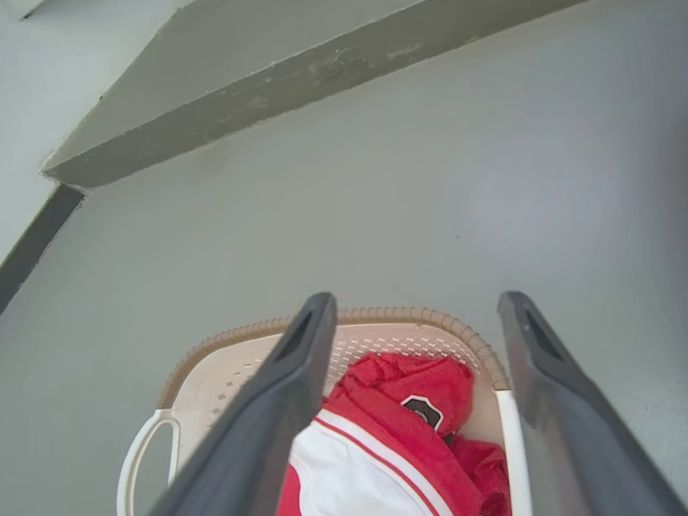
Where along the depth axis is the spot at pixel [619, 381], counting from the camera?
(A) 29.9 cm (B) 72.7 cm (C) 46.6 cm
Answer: (A)
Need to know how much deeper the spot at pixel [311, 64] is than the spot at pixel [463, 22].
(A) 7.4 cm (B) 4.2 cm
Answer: (A)
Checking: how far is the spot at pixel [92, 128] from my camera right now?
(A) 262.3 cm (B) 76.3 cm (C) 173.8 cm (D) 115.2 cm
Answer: (B)
